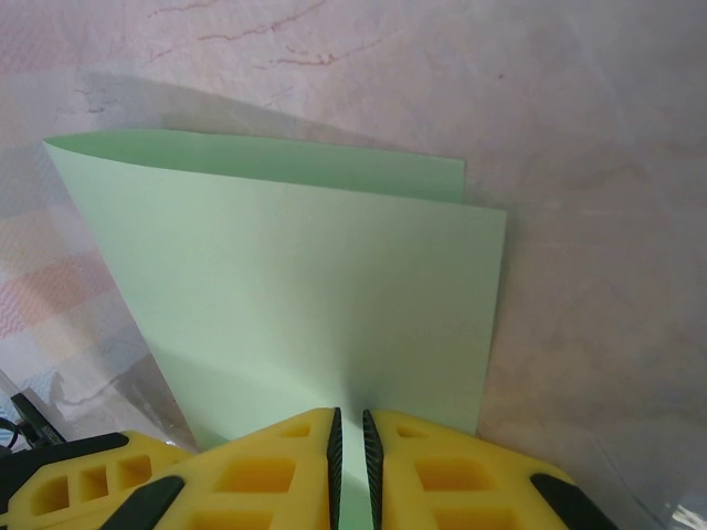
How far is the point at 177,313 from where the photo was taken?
0.117 meters

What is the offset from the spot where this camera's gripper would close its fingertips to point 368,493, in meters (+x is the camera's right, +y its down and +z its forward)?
(0.003, 0.020, 0.013)

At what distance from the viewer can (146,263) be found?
111mm

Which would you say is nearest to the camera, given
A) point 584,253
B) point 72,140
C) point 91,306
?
point 584,253

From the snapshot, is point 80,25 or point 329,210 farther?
point 80,25

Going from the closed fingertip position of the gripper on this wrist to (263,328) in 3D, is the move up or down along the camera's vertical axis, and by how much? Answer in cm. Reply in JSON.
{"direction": "up", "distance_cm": 2.1}

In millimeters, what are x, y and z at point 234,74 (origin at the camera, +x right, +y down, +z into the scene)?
(-19, -33, 74)

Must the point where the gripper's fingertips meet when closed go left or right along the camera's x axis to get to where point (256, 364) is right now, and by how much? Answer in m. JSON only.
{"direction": "left", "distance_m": 0.024}

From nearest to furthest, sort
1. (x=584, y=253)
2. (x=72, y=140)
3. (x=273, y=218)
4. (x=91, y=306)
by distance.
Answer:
(x=584, y=253) → (x=273, y=218) → (x=72, y=140) → (x=91, y=306)

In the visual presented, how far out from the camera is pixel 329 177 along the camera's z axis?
0.224 ft

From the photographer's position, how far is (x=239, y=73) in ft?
0.240

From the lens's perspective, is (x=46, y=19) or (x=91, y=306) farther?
(x=91, y=306)

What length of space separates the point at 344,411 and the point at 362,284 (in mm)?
37

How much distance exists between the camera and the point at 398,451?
69mm

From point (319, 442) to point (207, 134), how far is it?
0.060 metres

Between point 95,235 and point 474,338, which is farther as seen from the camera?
point 95,235

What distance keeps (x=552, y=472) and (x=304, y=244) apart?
5.2 cm

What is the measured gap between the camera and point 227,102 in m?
0.078

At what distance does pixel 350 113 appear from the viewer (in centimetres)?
6.3

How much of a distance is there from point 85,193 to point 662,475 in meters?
0.127

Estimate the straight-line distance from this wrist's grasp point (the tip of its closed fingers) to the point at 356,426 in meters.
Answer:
0.004

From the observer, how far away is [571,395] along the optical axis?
0.061 meters

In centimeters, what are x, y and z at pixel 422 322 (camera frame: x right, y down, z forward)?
(1.2, 0.9, 7.1)

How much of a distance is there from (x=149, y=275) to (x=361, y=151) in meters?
0.076

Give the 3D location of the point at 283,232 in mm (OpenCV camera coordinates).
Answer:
(-12, -6, 78)

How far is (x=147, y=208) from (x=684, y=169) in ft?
0.316

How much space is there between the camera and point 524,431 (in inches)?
2.72
